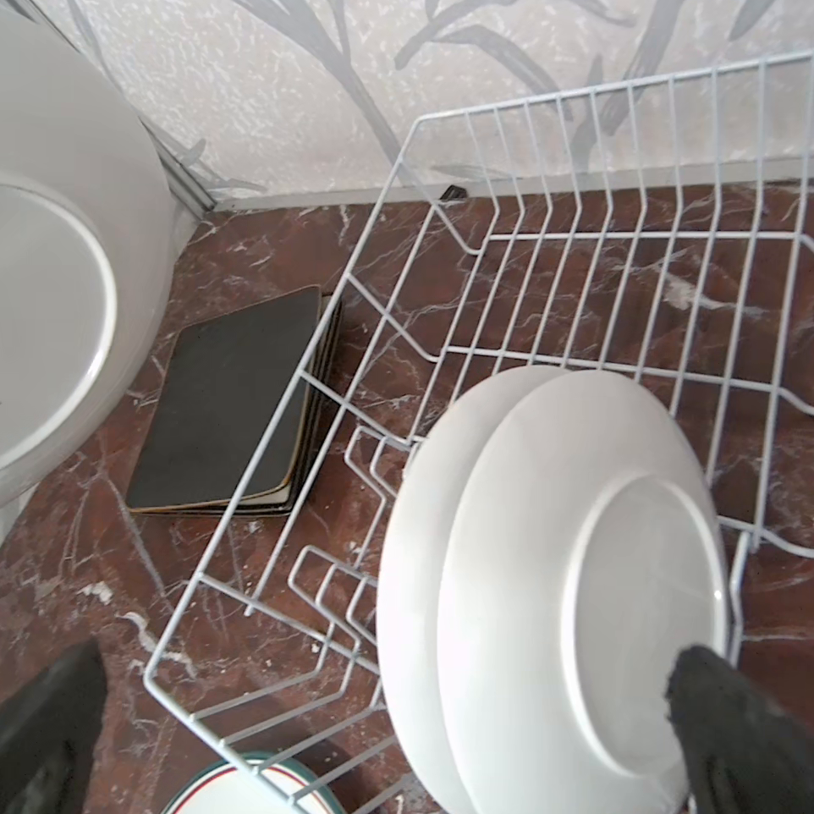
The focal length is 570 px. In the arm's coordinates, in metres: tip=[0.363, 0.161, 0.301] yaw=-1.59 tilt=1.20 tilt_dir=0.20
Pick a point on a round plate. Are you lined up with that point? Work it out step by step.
Round plate: pixel (582, 580)
Going straight down, the gripper lands at: (596, 760)
Error right in the picture ~ 0.013 m, ignoring height (the point only appears left of the landing spot because of the viewpoint)
Error up in the picture ~ 0.051 m
Picture right, in the arm's axes = (cos(yaw), sin(yaw)) = (cos(-1.59), sin(-1.59)) = (-0.019, -1.000)
Picture up, in the arm's axes = (-sin(yaw), cos(yaw)) = (1.000, -0.019)
Move = error right * picture right + error up * picture up = 0.013 * (-0.019, -1.000) + 0.051 * (1.000, -0.019) = (0.051, -0.014) m
Target = tip + move = (0.363, 0.161) + (0.051, -0.014) = (0.414, 0.147) m
Length of the move = sqrt(0.051**2 + (-0.014)**2) = 0.053 m
Lined up (within 0.02 m)? 0.053 >= 0.02, so no
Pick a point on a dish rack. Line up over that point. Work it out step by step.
Dish rack: pixel (633, 249)
Going straight down, the gripper lands at: (596, 760)
Error right in the picture ~ 0.085 m
Error up in the picture ~ 0.326 m
Picture right, in the arm's axes = (cos(yaw), sin(yaw)) = (cos(-1.59), sin(-1.59)) = (-0.019, -1.000)
Picture up, in the arm's axes = (-sin(yaw), cos(yaw)) = (1.000, -0.019)
Move = error right * picture right + error up * picture up = 0.085 * (-0.019, -1.000) + 0.326 * (1.000, -0.019) = (0.324, -0.091) m
Target = tip + move = (0.363, 0.161) + (0.324, -0.091) = (0.687, 0.070) m
Length of the move = sqrt(0.324**2 + (-0.091)**2) = 0.337 m
Lined up to begin with (within 0.02 m)? 0.337 >= 0.02, so no
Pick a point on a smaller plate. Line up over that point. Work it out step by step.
Smaller plate: pixel (222, 810)
Going straight down, the gripper lands at: (596, 760)
Error right in the picture ~ -0.260 m
Error up in the picture ~ -0.006 m
Picture right, in the arm's axes = (cos(yaw), sin(yaw)) = (cos(-1.59), sin(-1.59)) = (-0.019, -1.000)
Picture up, in the arm's axes = (-sin(yaw), cos(yaw)) = (1.000, -0.019)
Move = error right * picture right + error up * picture up = -0.260 * (-0.019, -1.000) + (-0.006) * (1.000, -0.019) = (-0.001, 0.260) m
Target = tip + move = (0.363, 0.161) + (-0.001, 0.260) = (0.362, 0.421) m
Length of the move = sqrt((-0.001)**2 + 0.260**2) = 0.260 m
Lined up to begin with (within 0.02 m)? 0.260 >= 0.02, so no
